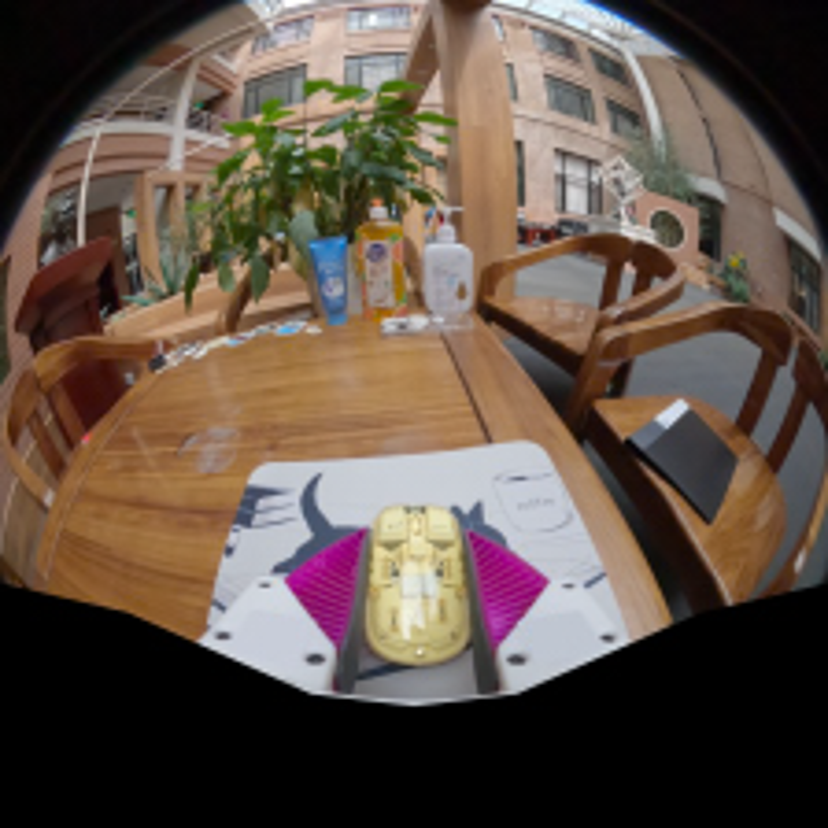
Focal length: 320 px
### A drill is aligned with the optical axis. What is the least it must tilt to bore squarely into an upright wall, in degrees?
36°

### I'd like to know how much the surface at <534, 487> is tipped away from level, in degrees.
2°

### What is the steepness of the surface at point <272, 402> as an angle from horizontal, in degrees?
0°

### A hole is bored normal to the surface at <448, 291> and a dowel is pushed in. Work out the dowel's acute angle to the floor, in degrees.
2°

